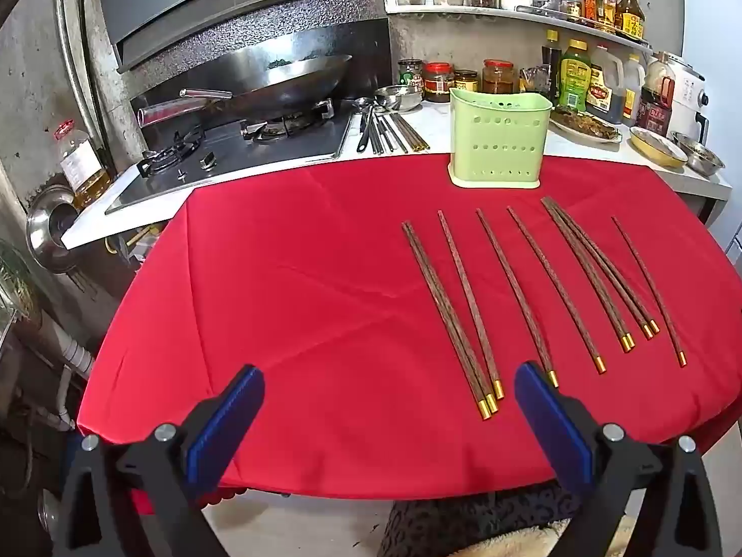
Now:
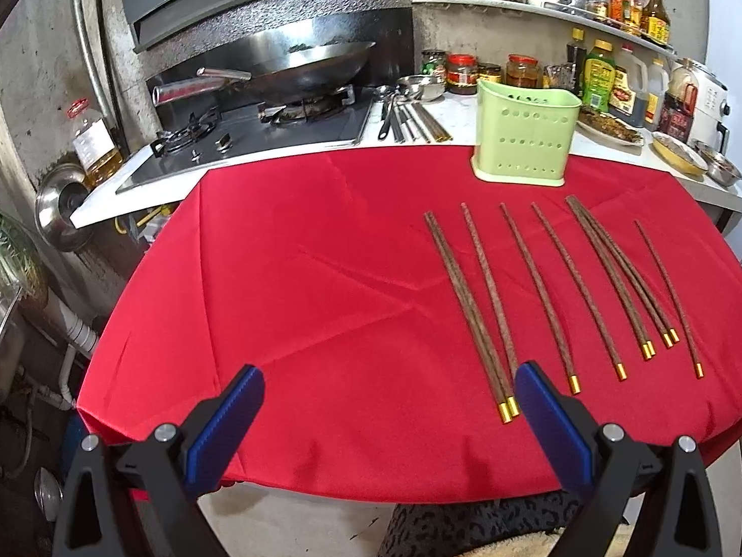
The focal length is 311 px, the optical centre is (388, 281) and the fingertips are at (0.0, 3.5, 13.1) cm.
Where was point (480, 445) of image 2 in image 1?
[468, 442]
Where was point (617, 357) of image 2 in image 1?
[595, 351]
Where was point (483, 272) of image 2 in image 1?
[459, 277]
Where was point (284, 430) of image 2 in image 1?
[278, 435]
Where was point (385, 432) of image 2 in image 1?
[374, 433]
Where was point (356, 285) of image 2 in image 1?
[338, 295]
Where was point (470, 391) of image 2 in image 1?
[452, 390]
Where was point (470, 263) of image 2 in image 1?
[447, 269]
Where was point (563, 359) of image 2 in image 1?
[540, 356]
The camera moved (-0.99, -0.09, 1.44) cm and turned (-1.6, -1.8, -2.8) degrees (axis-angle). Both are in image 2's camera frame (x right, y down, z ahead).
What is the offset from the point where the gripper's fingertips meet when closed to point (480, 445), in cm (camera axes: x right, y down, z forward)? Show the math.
Match in image 1: (468, 442)
Lens distortion: too large to triangulate
Depth: about 19.8 cm
Right of the camera: about 6.8 cm
Down from the camera: about 12.0 cm
From the fingertips = (right, down, depth) - fingertips = (6.8, 12.0, 19.8) - (0.0, 3.5, 13.1) = (6.8, 8.5, 6.7) cm
Is that point where the fingertips would close? no
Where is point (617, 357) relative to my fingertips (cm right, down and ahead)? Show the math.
Match in image 1: (595, 351)
Lens distortion: too large to triangulate
Depth: about 22.1 cm
Right of the camera: about 20.9 cm
Down from the camera: about 6.9 cm
From the fingertips = (right, down, depth) - fingertips = (20.9, 6.9, 22.1) - (0.0, 3.5, 13.1) = (20.9, 3.4, 9.0) cm
Is that point where the fingertips would close? no
